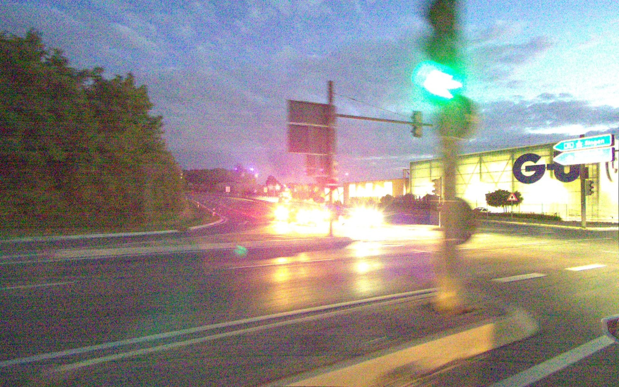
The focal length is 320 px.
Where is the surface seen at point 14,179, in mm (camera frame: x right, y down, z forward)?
(-17402, -900, 18569)

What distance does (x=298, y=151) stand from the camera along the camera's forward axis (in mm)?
14536

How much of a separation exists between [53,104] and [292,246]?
58.2 ft

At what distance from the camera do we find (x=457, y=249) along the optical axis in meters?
3.91

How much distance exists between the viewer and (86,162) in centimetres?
1883

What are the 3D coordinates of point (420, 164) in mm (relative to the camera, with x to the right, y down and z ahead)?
(25575, -7046, 74394)

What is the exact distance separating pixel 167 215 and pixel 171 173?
7.41 m

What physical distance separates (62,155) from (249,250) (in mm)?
14889

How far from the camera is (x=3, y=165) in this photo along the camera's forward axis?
2048 centimetres

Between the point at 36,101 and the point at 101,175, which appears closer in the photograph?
the point at 36,101

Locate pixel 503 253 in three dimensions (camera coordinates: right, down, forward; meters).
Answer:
(6.06, 1.77, 10.06)

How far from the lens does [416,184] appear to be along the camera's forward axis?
75309 mm

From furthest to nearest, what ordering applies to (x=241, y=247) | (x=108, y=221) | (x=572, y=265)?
1. (x=108, y=221)
2. (x=241, y=247)
3. (x=572, y=265)

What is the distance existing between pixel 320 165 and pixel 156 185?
19.6 m

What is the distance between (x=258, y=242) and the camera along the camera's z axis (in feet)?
39.6

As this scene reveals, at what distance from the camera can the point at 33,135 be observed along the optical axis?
19.1m

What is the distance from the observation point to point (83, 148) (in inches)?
790

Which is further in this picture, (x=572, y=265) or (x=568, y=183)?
(x=568, y=183)

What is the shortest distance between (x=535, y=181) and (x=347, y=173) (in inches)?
2060

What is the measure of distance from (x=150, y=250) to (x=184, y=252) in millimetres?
1128

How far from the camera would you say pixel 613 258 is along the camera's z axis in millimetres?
9357

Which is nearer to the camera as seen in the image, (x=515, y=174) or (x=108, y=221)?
(x=108, y=221)

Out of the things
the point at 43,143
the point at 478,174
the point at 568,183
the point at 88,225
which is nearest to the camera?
the point at 43,143
